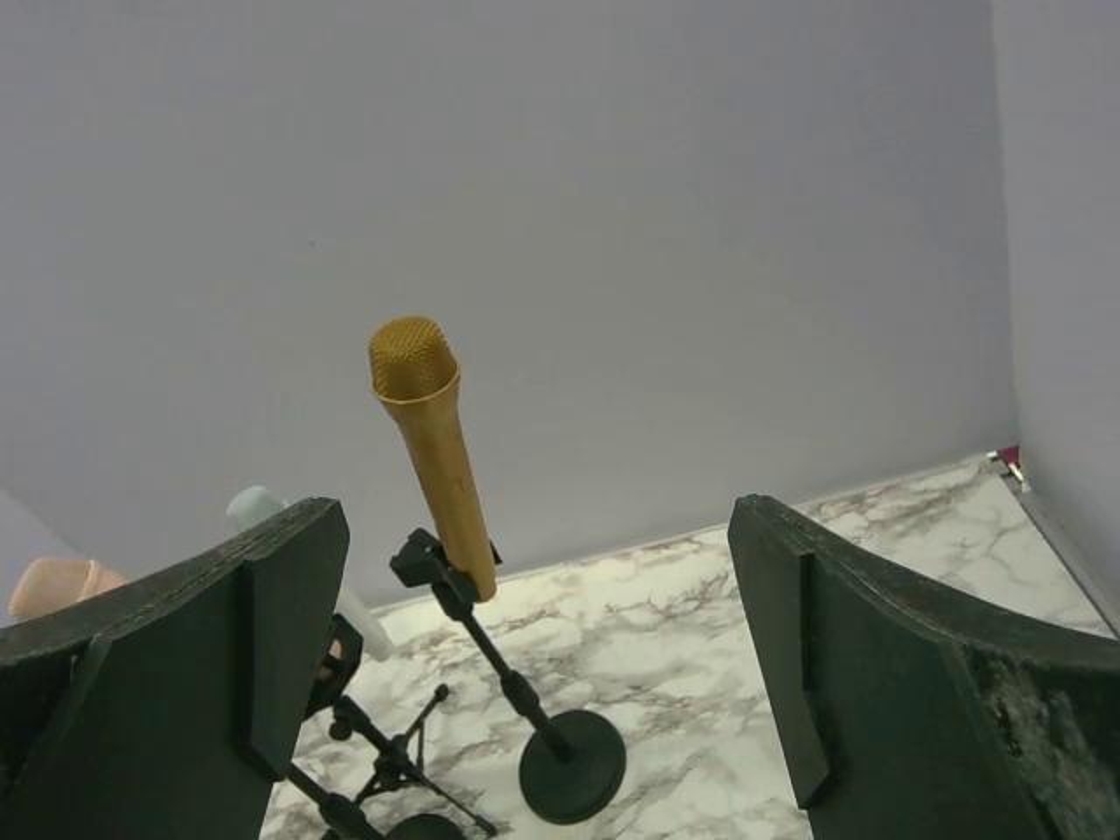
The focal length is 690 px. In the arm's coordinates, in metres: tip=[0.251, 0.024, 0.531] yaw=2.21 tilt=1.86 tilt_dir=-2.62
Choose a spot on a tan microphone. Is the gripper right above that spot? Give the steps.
Tan microphone: pixel (413, 366)
Where the gripper would land: below the image
Offset right in the image ≈ -0.091 m
Offset up in the image ≈ 0.202 m
Image right, in the arm's axes = (cos(yaw), sin(yaw)) = (cos(2.21), sin(2.21)) = (-0.597, 0.803)
Image up, in the arm's axes = (-sin(yaw), cos(yaw)) = (-0.803, -0.597)
Move = offset right × image right + offset up × image up = -0.091 × (-0.597, 0.803) + 0.202 × (-0.803, -0.597) = (-0.108, -0.194) m
Target = tip + move = (0.251, 0.024) + (-0.108, -0.194) = (0.143, -0.170) m
Length of the move = √((-0.108)² + (-0.194)²) = 0.222 m
Lined up (within 0.02 m)? 0.222 ≥ 0.02, so no
